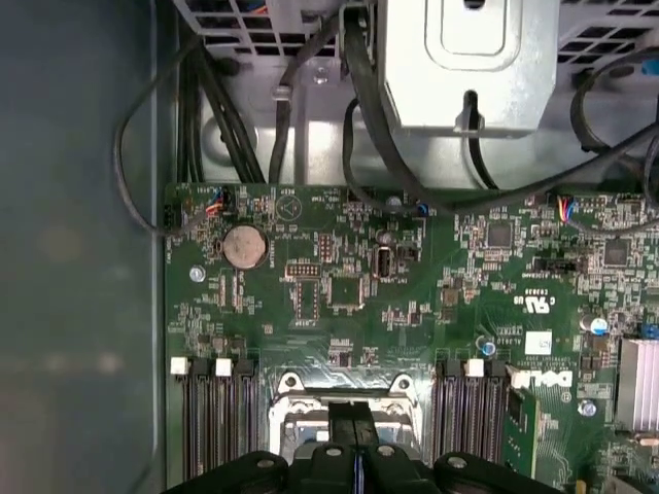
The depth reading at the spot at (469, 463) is 4 inches.
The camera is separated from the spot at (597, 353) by 8 inches.
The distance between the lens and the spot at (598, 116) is 8 inches.
